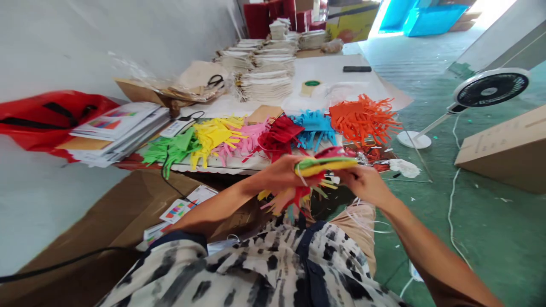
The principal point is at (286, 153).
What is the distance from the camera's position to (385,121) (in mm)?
517

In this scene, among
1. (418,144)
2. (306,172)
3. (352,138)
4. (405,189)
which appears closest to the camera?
(306,172)

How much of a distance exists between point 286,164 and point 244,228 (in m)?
0.605

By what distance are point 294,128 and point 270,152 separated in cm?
14.3

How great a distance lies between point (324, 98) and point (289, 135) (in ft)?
1.058

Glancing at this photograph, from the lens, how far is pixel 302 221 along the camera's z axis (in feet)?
1.735

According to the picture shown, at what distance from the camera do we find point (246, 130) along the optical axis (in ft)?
1.713

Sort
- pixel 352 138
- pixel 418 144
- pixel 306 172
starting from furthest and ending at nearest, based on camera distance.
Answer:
pixel 418 144, pixel 352 138, pixel 306 172

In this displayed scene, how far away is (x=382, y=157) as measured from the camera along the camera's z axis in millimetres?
1102

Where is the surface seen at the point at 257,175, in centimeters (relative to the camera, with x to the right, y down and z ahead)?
(-5.2, 5.1, 23.8)

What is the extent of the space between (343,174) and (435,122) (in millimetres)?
1575

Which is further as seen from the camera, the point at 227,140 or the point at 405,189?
the point at 405,189

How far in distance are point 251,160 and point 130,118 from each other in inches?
22.00

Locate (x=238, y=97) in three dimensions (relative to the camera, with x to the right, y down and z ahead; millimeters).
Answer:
(-249, -389, 689)

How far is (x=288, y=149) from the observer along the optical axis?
18.25 inches

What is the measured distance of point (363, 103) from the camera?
588 mm

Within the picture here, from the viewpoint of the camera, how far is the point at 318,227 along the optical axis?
0.509 m

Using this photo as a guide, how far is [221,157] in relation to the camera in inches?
18.74

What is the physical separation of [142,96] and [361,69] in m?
1.177

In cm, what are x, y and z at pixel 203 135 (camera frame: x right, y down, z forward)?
(-31.0, -9.2, 49.7)

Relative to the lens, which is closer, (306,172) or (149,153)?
(306,172)

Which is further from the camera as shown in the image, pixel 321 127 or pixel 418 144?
pixel 418 144

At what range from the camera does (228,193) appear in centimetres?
24.2
